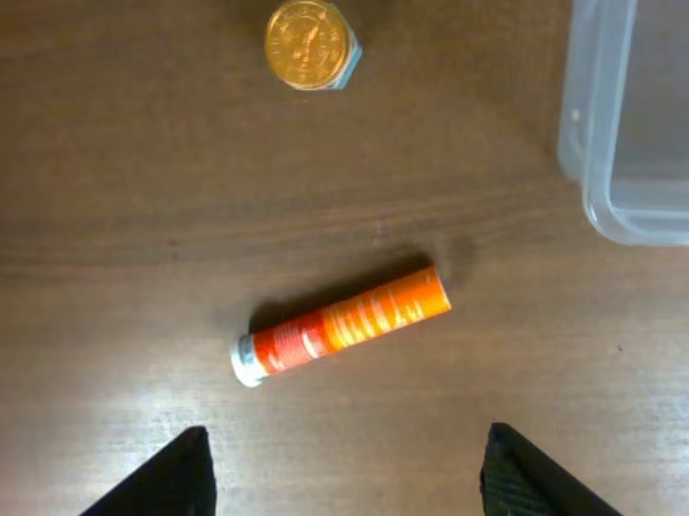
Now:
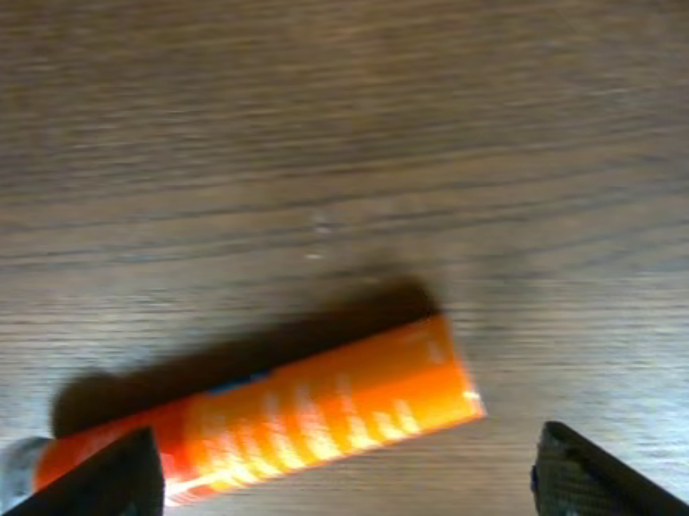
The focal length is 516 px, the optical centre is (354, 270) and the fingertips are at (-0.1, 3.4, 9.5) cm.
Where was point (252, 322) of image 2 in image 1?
[347, 274]
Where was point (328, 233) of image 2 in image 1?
[382, 232]
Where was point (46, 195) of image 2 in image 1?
[257, 220]
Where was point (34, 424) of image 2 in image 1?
[241, 328]
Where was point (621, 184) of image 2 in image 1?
[511, 206]
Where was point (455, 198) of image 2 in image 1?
[437, 214]
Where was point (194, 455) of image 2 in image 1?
[328, 330]
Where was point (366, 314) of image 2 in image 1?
[400, 268]
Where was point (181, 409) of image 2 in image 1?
[319, 312]
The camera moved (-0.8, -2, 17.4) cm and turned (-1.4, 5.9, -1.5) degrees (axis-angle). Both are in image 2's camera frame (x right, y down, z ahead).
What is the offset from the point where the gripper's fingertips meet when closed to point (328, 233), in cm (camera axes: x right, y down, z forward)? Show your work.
Match in image 1: (382, 232)
Lens distortion: small, but the point shifts too little to triangulate reliably
Depth ≈ 13.9 cm
Right of the camera = (x - centre x) · depth / focal length = (328 - 354) · 13.9 / 516 = -0.7 cm
Down from the camera = (y - centre y) · depth / focal length = (233 - 270) · 13.9 / 516 = -1.0 cm
Offset = (right, down, depth) - fingertips = (-0.7, -1.0, 13.9) - (-0.1, 3.4, 9.5) = (-0.6, -4.4, 4.4) cm
If I closed now, would that point be between the fingertips? no
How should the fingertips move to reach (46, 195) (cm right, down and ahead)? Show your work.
Match in image 1: (257, 220)
Lens distortion: small
Corrected for the turn = (257, 220) rotated by (1.4, -5.9, 1.5) degrees = (202, 203)
Parallax in x = 202 - 46 = 156 px
Pixels from centre = 202 - 354 = -152 px
Depth = (focal length · move right - pixels from centre · move ahead) / parallax = (516 · (-0.8) - (-152) · 17.4) / 156 = (-412.8 - (-2644.8)) / 156 = 2232 / 156 = 14.3 cm
Right of the camera = (x - centre x) · depth / focal length = (46 - 354) · 14.3 / 516 = -8.5 cm
Down from the camera = (y - centre y) · depth / focal length = (195 - 270) · 14.3 / 516 = -2.1 cm
Offset = (right, down, depth) - fingertips = (-8.5, -2.1, 14.3) - (-0.1, 3.4, 9.5) = (-8.4, -5.5, 4.8) cm
If I closed now, would that point be between the fingertips? no
